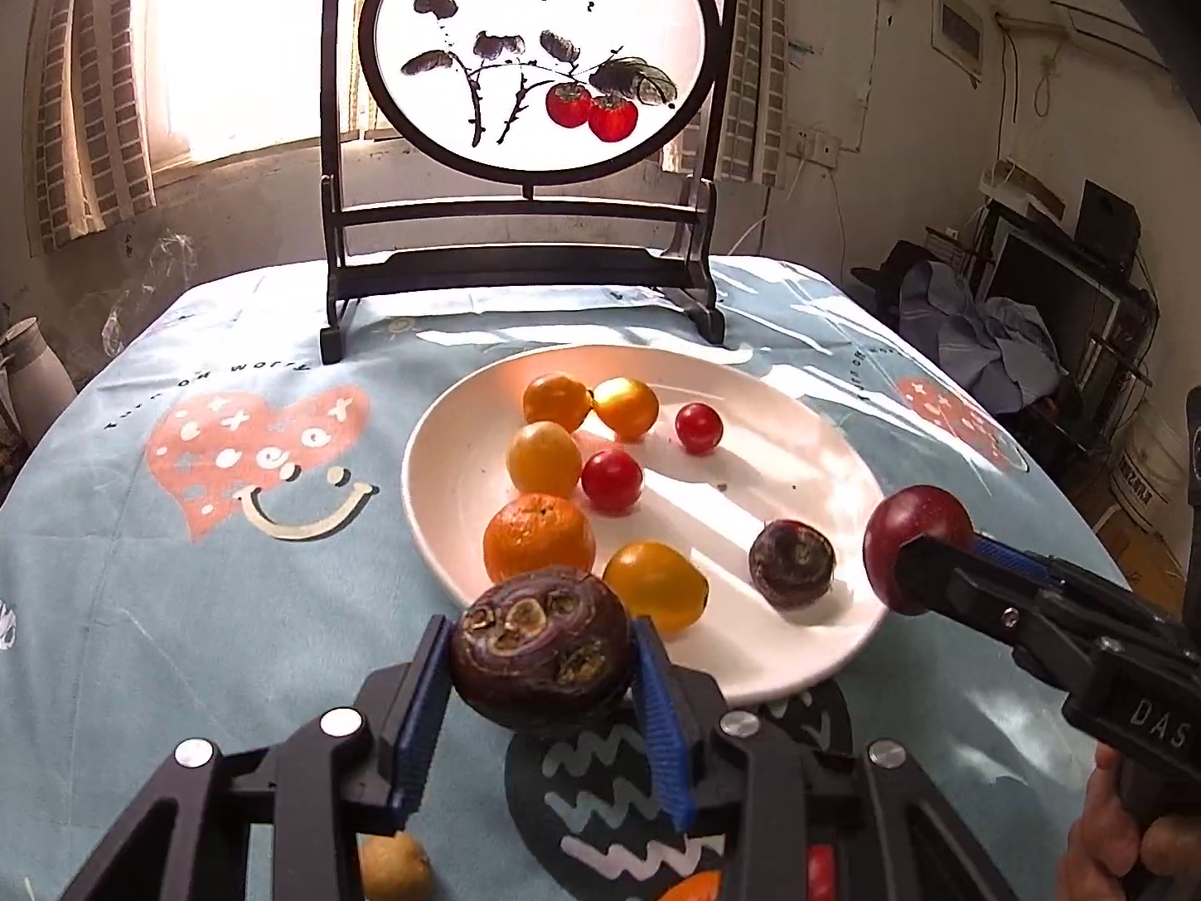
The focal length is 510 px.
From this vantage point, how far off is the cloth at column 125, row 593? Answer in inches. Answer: 7.5 in
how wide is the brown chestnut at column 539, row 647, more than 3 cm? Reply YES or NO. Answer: YES
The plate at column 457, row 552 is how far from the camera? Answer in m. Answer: 0.211 m
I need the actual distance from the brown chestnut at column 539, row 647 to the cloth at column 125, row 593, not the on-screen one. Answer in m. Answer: 0.227 m
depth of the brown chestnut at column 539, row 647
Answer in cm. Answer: 10.4 cm
